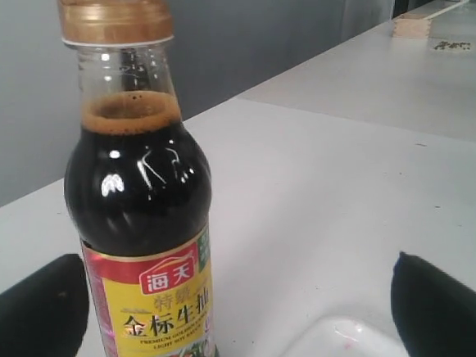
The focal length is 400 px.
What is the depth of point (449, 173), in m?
0.50
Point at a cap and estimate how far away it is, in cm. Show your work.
Location: (114, 20)
Opposite edges: (61, 20), (172, 20)
Size in the image = 172 - 61 = 111 px
Physical size ≈ 3.9 cm
Distance from the camera = focal length × physical size / size in the image = 400 × 3.9 / 111 = 14.1 cm
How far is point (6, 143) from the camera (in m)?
0.82
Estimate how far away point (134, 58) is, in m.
0.15
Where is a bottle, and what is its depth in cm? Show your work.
Location: (140, 242)
Opposite edges: (64, 196), (210, 190)
Size in the image = √((210 - 64)² + (196 - 190)²) = 146 px
Physical size ≈ 6.5 cm
Distance from the camera = focal length × physical size / size in the image = 400 × 6.5 / 146 = 17.8 cm
